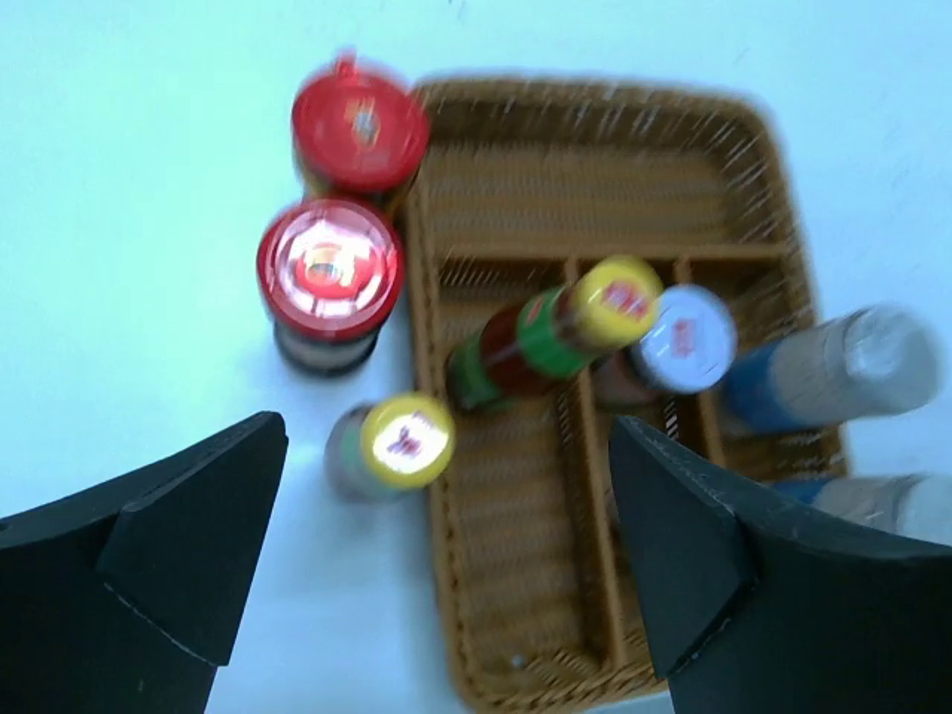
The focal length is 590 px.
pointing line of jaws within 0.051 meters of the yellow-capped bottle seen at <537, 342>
no
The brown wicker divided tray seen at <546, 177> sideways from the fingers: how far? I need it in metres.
right by 0.066 meters
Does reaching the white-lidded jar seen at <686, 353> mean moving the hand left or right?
right
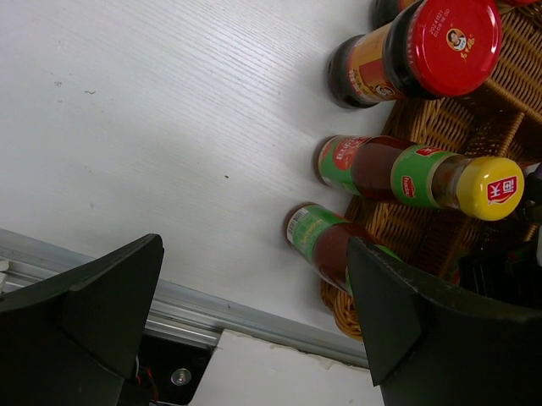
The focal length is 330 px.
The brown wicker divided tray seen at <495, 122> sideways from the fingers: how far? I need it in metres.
right by 0.245 meters
